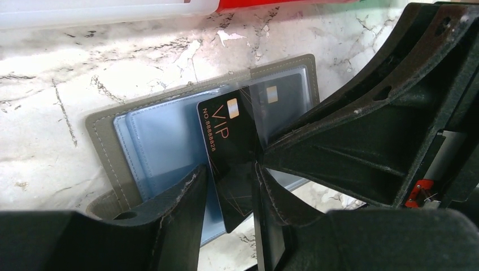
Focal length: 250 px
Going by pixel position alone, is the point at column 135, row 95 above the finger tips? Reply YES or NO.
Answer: YES
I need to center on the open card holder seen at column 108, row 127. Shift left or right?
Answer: left
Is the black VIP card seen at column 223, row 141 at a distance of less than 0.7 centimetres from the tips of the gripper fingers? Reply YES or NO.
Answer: NO
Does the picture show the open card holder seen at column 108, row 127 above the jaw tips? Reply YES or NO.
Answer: YES
